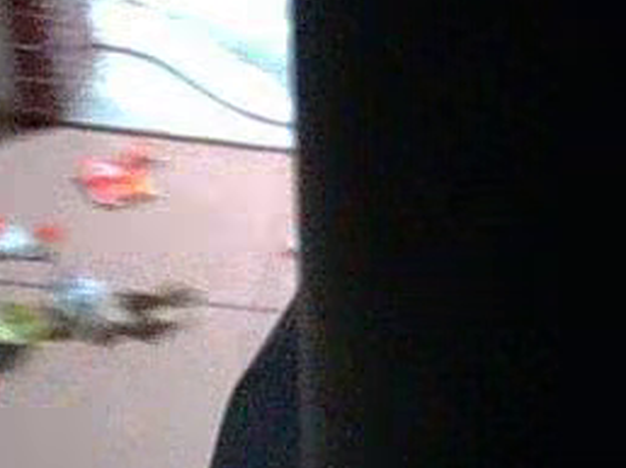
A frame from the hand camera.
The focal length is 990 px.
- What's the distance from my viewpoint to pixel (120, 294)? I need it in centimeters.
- About 107.7 cm.
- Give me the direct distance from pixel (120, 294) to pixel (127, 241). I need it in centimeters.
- About 8.0 cm.
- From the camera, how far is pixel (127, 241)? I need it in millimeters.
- About 1134 mm.
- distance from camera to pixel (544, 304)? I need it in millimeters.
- About 61 mm.
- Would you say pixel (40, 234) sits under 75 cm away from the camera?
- Nope.
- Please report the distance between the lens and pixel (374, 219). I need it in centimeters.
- About 6.6 cm.
